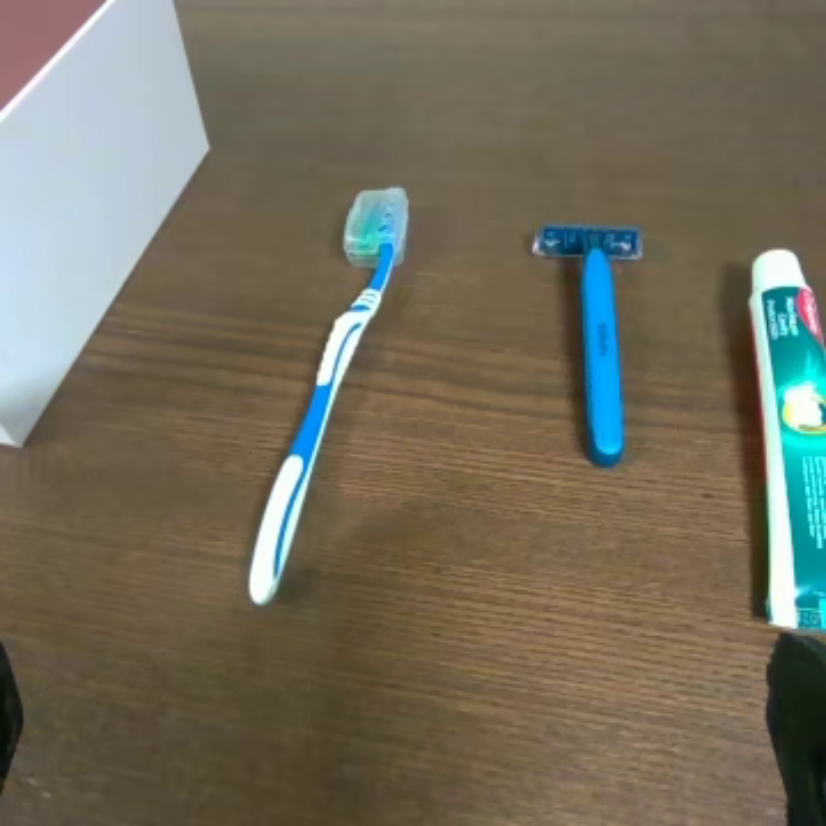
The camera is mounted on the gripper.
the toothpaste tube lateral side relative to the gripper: right
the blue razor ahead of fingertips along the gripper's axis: 18.3 centimeters
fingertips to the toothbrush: 17.6 centimeters
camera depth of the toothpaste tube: 22.7 centimeters
